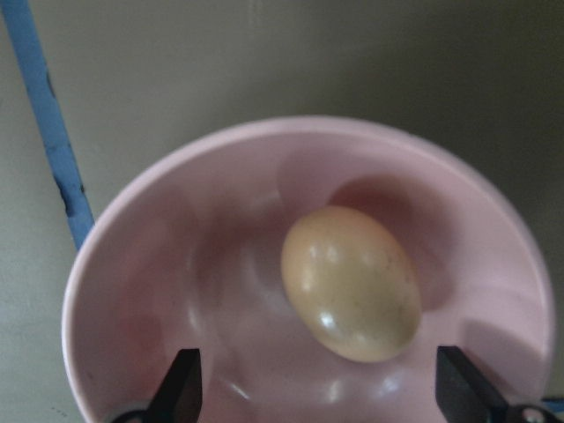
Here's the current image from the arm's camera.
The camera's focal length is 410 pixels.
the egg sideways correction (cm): 0.8 to the right
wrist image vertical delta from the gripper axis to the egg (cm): 3.7 up
